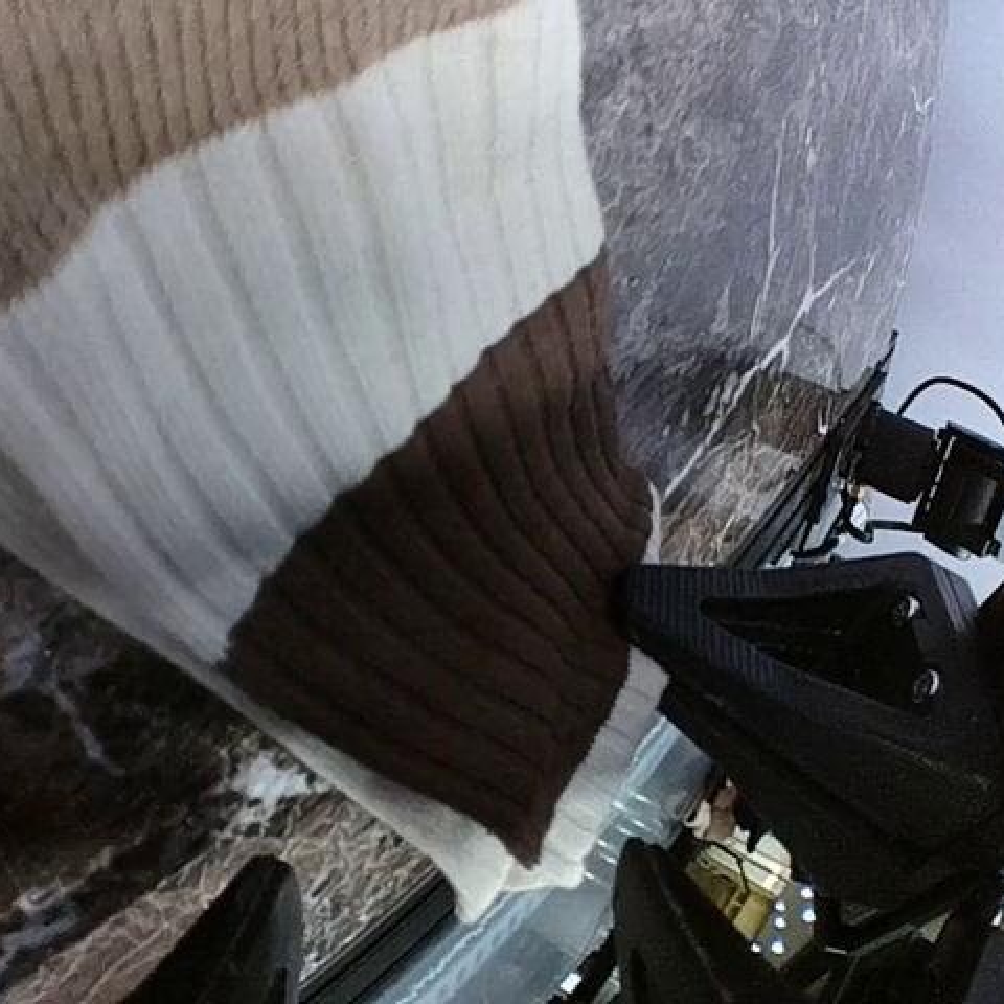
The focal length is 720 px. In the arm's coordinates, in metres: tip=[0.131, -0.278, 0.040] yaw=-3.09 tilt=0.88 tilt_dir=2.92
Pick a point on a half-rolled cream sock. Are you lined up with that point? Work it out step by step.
Half-rolled cream sock: pixel (220, 291)
Spot straight below the gripper: (299, 756)
Offset right in the image ≈ 0.002 m
Offset up in the image ≈ 0.075 m
Image right, in the arm's axes = (cos(yaw), sin(yaw)) = (cos(-3.09), sin(-3.09)) = (-0.999, -0.052)
Image up, in the arm's axes = (-sin(yaw), cos(yaw)) = (0.052, -0.999)
Move = offset right × image right + offset up × image up = 0.002 × (-0.999, -0.052) + 0.075 × (0.052, -0.999) = (0.002, -0.075) m
Goal = tip + move = (0.131, -0.278) + (0.002, -0.075) = (0.133, -0.353) m
Distance to move = √(0.002² + (-0.075)²) = 0.075 m
Lined up (within 0.02 m)? 0.075 ≥ 0.02, so no
